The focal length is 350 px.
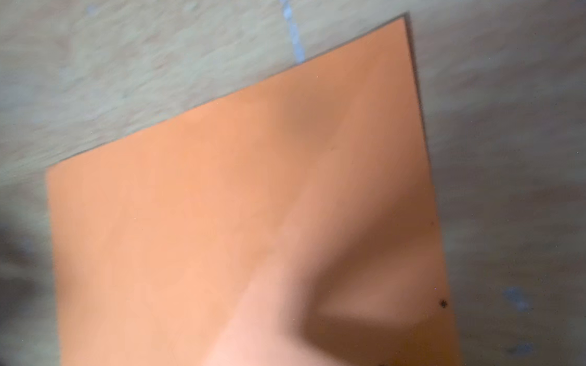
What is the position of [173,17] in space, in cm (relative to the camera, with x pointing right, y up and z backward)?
(-4.6, 6.0, -14.1)

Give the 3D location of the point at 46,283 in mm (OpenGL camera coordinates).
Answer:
(-126, -48, -182)

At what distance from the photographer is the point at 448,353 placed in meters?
0.09

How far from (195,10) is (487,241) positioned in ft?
0.40

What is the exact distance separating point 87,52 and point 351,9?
0.13m

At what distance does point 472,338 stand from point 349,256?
0.04 metres

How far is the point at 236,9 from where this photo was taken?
12.5 cm

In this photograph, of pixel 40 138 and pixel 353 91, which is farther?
pixel 40 138

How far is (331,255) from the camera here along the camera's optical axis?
102mm

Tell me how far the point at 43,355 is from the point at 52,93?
0.12 m

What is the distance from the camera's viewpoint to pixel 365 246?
0.317 feet

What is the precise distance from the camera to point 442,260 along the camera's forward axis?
0.09 m

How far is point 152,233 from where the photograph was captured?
0.14 meters

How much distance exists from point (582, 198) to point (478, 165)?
2.2 centimetres

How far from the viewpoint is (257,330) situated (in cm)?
11.4

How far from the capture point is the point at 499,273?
81 mm

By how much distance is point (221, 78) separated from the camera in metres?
0.13

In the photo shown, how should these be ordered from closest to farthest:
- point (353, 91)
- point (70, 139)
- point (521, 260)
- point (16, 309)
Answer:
point (521, 260)
point (353, 91)
point (70, 139)
point (16, 309)

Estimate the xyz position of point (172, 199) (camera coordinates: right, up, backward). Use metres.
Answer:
(-0.046, -0.006, -0.135)

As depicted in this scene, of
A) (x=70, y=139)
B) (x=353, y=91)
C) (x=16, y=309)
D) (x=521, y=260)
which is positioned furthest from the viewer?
(x=16, y=309)

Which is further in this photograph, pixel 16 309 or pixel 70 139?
pixel 16 309

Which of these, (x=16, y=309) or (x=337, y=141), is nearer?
(x=337, y=141)

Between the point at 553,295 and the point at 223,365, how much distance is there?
0.10 metres
